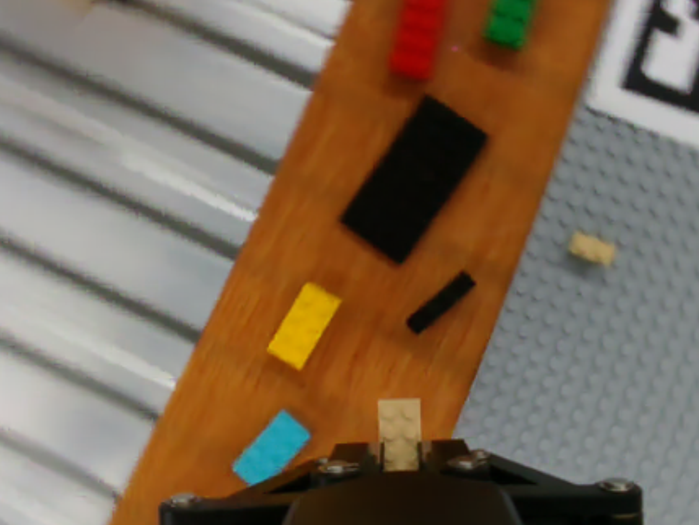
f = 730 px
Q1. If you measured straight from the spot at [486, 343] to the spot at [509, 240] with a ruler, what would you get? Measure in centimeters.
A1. Around 4.4 centimetres.

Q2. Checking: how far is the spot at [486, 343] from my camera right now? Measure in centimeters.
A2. Around 30.1 centimetres.

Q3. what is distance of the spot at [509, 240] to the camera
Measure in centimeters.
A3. Around 29.8 centimetres.

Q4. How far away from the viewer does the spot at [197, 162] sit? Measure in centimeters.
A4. Around 31.7 centimetres.

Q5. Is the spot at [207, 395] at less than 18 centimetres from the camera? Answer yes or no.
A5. No.

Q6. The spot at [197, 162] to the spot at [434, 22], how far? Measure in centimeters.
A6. Around 11.4 centimetres.

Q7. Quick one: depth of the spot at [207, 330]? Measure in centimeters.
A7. Around 31.8 centimetres.

